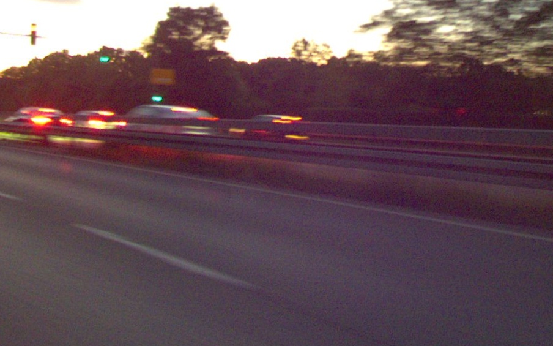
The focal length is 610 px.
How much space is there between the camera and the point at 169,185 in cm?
1140

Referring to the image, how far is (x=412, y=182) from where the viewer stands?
10.2m

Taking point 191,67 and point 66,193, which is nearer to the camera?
point 66,193

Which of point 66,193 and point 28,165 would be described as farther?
point 28,165

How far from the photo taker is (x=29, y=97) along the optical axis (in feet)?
261

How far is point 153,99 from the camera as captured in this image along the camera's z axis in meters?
59.4

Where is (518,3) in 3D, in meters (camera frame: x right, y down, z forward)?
(13.39, -9.04, 32.64)

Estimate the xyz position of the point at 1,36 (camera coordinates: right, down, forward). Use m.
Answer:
(-16.51, -7.99, 36.49)

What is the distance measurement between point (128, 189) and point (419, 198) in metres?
5.04

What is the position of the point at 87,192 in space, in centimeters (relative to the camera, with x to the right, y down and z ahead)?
(-320, 31, 1057)

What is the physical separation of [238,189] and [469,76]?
26729 millimetres

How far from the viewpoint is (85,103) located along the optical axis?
233ft

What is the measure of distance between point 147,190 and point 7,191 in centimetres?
236

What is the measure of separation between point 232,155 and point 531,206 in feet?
20.2

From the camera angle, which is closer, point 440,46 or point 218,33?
point 440,46

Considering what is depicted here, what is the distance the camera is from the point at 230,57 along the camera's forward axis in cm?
5808

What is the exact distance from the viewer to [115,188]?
434 inches

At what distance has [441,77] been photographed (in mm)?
34619

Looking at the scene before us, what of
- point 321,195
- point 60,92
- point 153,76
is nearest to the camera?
point 321,195

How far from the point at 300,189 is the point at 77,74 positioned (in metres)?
69.6

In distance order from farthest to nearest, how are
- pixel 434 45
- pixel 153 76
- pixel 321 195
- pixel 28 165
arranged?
pixel 153 76
pixel 434 45
pixel 28 165
pixel 321 195

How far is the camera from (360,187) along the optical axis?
1098 centimetres

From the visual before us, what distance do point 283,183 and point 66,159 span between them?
26.5 ft
